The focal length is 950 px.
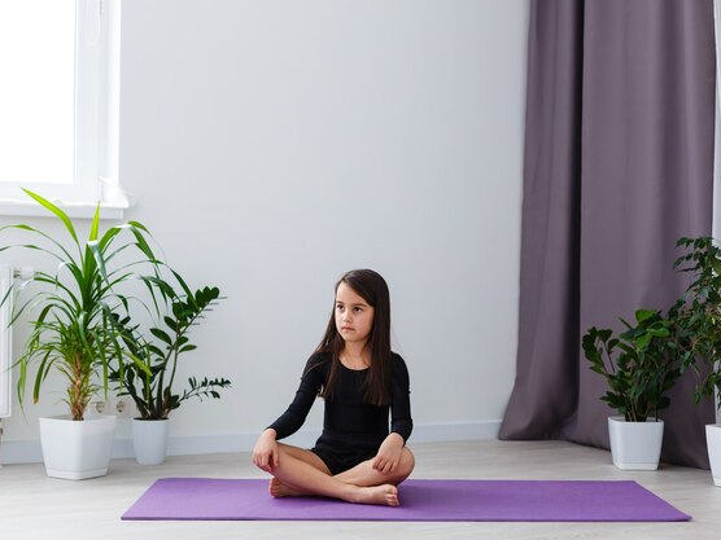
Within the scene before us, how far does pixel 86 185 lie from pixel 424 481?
154cm

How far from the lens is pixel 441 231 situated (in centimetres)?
370

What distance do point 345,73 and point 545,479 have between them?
1666 mm

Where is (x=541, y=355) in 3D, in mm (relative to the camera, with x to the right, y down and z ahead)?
(696, 329, 3629)

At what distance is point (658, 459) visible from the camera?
2967mm

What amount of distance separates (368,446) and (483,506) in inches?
13.2

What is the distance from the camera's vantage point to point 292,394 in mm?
3403

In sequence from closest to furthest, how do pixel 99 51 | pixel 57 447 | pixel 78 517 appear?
pixel 78 517 < pixel 57 447 < pixel 99 51

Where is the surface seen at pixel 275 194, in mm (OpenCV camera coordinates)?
(-307, -272, 3421)

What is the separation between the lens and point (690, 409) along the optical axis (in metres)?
3.04

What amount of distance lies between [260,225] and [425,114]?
0.82 meters

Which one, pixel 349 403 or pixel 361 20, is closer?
pixel 349 403

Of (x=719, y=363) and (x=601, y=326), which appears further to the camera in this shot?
(x=601, y=326)

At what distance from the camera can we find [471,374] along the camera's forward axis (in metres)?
3.72

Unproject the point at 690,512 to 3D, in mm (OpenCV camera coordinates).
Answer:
(827, 608, 2359)

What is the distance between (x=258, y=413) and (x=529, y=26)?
1.89 meters

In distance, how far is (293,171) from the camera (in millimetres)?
3449

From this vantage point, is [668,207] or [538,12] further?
[538,12]

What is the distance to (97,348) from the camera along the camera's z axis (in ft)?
9.39

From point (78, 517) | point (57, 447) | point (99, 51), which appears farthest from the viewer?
point (99, 51)

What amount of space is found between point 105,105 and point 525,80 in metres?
1.68

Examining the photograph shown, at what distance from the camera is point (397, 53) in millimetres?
3645

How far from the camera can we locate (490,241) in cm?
380
